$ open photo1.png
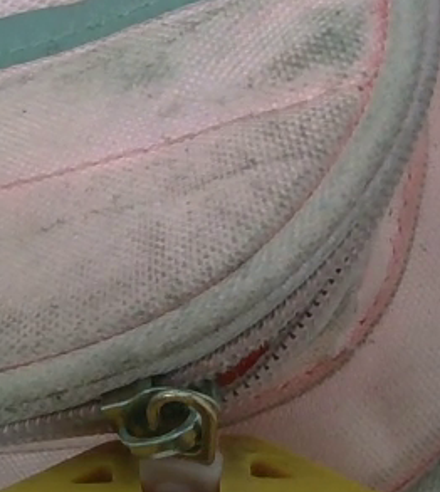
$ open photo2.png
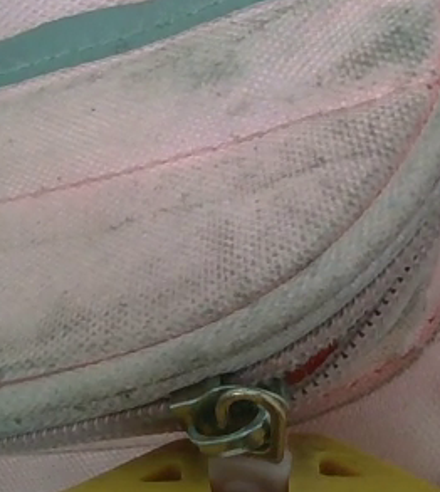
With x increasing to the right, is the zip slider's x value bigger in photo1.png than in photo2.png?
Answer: No
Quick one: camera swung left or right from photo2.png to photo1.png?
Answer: Right
